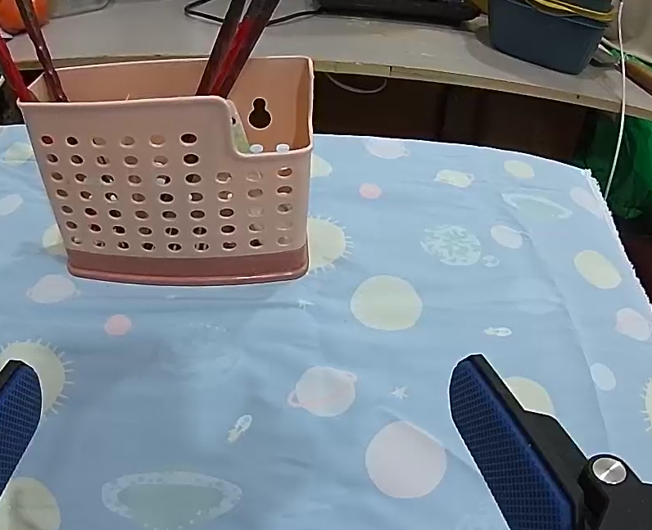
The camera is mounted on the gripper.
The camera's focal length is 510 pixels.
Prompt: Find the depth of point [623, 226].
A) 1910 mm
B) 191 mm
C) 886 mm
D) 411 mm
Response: C)

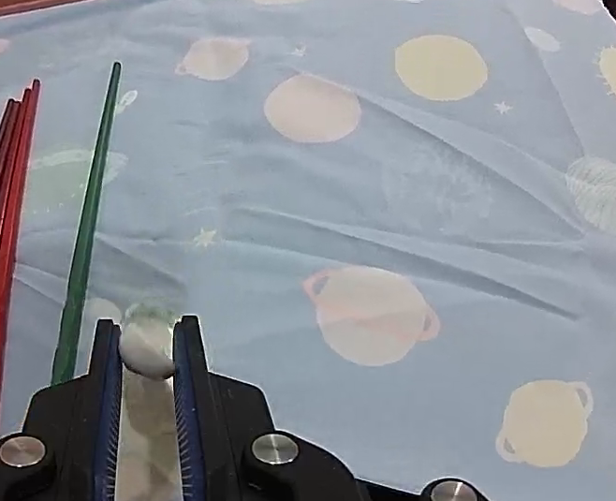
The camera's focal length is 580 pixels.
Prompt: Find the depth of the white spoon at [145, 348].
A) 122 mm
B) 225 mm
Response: A)

